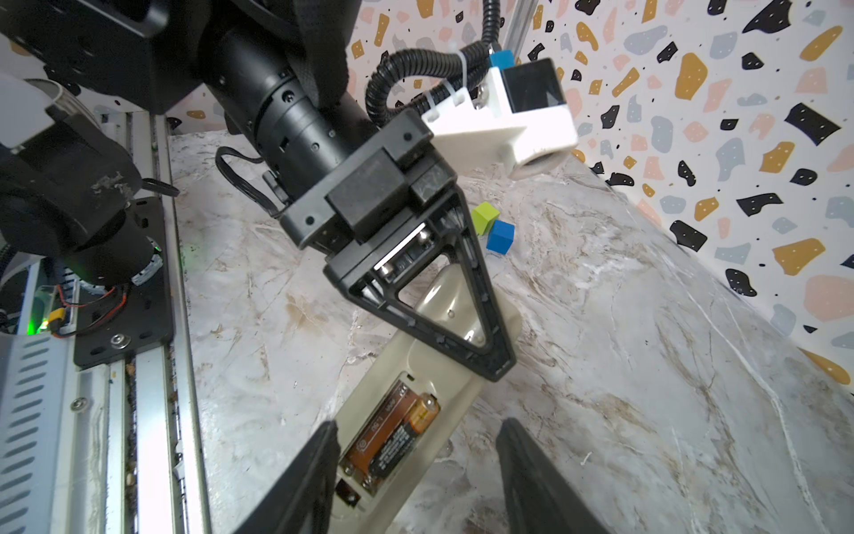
A laser rangefinder at the camera fires one pulse that strikes both the battery seen at (422, 414) and the green cube seen at (485, 214). Does the reflection off the battery seen at (422, 414) come back earlier?
Yes
If pixel size alone were used to judge real size, would that method overestimate or underestimate the battery seen at (422, 414) relative to the blue cube seen at (499, 241)?
Overestimate
